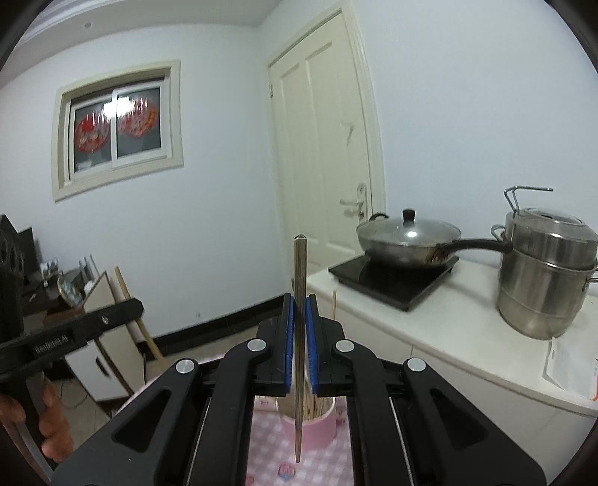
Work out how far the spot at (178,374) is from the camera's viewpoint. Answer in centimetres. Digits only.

6

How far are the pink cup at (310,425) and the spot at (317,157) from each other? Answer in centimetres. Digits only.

125

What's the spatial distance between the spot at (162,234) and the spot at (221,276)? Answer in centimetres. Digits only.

53

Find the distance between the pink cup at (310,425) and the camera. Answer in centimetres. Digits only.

22

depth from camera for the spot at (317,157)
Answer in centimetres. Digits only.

124

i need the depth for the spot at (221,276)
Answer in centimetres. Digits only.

164

